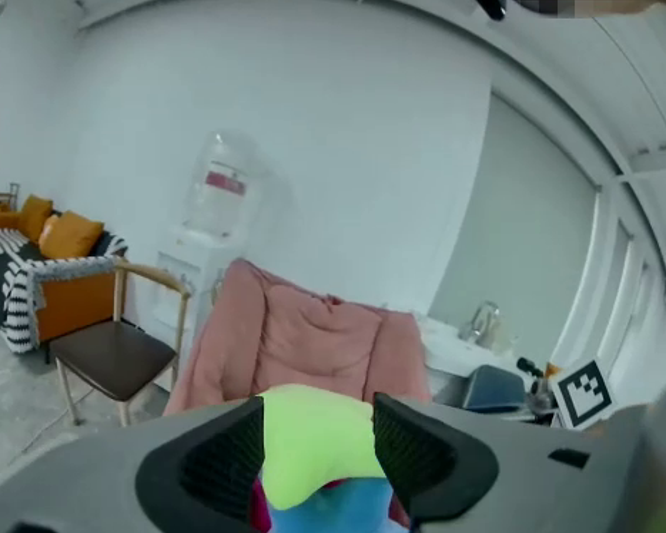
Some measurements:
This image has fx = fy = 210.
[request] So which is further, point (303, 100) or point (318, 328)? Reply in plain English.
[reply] Point (303, 100).
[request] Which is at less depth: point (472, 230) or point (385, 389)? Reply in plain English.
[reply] I'd say point (385, 389).
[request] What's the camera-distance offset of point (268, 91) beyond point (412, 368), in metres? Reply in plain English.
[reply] It's 0.427m deeper.
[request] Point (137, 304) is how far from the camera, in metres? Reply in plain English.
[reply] It's roughly 1.058m from the lens.
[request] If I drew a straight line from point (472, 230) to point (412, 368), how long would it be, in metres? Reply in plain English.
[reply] Around 0.956m.
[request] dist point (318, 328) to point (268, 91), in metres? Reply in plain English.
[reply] Around 1.265m, point to point.
